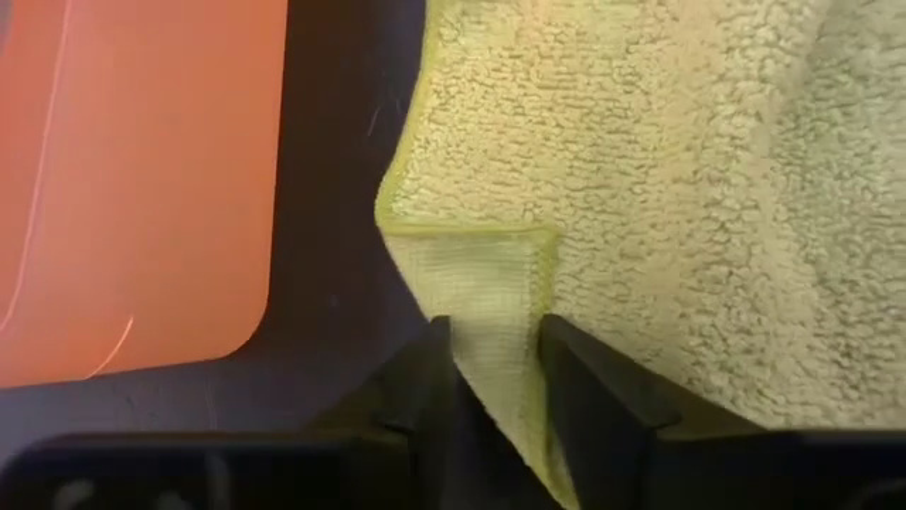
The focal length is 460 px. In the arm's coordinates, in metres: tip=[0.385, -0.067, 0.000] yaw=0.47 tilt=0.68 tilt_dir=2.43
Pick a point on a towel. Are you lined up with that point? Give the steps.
Towel: at (646, 177)
Going straight down, the gripper lands at: (499, 339)
Offset right in the picture ~ 0.036 m
Offset up in the picture ~ 0.032 m
Picture right, in the arm's axes = (cos(yaw), sin(yaw)) = (cos(0.47), sin(0.47)) = (0.892, 0.453)
Picture up, in the arm's axes = (-sin(yaw), cos(yaw)) = (-0.453, 0.892)
Move = offset right * picture right + offset up * picture up = 0.036 * (0.892, 0.453) + 0.032 * (-0.453, 0.892) = (0.018, 0.045) m
New position = tip + move = (0.385, -0.067) + (0.018, 0.045) = (0.403, -0.022) m
Distance to move = sqrt(0.018**2 + 0.045**2) = 0.048 m
Lined up (within 0.02 m)? 0.048 >= 0.02, so no
